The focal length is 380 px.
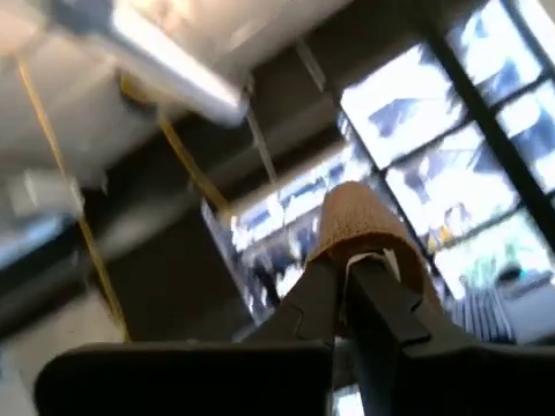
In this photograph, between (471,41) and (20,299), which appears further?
(20,299)

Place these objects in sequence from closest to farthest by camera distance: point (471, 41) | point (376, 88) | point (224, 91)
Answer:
point (224, 91) → point (471, 41) → point (376, 88)

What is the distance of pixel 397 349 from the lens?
5.9 centimetres

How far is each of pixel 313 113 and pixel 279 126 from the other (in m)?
0.321

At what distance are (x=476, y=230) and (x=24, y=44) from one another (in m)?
3.321

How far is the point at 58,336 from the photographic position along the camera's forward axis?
3.736 metres

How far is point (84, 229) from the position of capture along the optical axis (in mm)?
3722

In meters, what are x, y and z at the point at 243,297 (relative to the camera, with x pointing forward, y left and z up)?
(3.376, 0.302, -0.807)

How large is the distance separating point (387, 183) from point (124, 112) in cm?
225.3

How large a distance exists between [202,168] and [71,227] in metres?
1.524

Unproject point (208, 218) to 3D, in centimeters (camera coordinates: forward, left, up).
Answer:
(351.1, 63.2, -10.3)

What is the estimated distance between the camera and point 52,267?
3.834 meters

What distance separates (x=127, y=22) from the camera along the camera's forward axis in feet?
4.683

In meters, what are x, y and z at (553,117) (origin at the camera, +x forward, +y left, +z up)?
(2.651, -2.058, 0.678)

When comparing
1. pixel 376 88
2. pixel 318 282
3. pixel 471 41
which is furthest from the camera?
pixel 376 88

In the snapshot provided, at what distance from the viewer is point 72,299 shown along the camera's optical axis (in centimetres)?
374.6

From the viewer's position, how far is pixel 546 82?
261.2cm

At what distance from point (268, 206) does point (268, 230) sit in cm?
22.2

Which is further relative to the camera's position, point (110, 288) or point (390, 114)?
point (110, 288)

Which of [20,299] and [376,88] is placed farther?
[20,299]

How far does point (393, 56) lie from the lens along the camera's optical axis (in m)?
2.953

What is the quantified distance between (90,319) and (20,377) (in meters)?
0.874

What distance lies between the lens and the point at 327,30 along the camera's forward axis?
3.092m
